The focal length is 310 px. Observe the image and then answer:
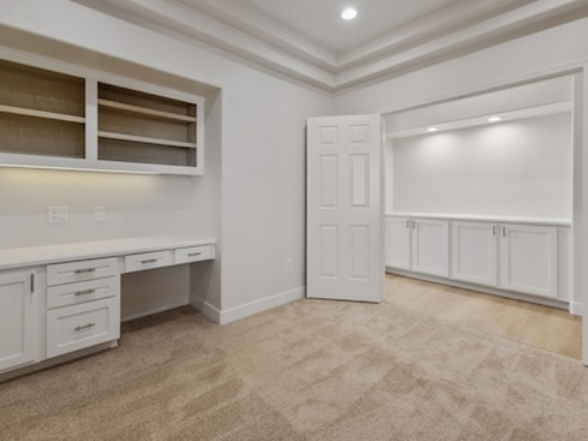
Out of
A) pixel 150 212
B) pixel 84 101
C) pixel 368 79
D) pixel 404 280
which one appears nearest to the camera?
pixel 84 101

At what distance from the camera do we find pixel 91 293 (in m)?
2.24

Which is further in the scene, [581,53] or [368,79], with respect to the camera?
[368,79]

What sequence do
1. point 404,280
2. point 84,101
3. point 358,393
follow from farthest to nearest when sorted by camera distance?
1. point 404,280
2. point 84,101
3. point 358,393

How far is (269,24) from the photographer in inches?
111

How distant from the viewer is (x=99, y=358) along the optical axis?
7.62 ft

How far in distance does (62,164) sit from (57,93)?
69 cm

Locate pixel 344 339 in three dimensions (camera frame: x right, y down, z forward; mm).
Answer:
(403, 998, 2738)

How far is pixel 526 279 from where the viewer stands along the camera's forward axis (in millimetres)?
3814

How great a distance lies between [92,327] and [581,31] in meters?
4.32

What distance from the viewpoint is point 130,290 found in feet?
9.84

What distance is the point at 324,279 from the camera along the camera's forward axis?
148 inches

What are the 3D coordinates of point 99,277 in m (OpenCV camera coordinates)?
(-1.49, 0.42, 2.27)

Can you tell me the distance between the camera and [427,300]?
3.84 metres

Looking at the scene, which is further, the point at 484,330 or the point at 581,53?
the point at 484,330

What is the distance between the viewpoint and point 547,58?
8.33ft

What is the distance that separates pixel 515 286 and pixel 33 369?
4.77 meters

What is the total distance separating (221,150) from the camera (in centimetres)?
288

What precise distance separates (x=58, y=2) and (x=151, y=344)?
8.65 ft

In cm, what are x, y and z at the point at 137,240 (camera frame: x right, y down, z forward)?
(-148, 18, 280)

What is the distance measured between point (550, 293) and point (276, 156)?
3395mm

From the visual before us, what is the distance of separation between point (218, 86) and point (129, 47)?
0.81 metres

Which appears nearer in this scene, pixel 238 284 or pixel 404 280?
pixel 238 284
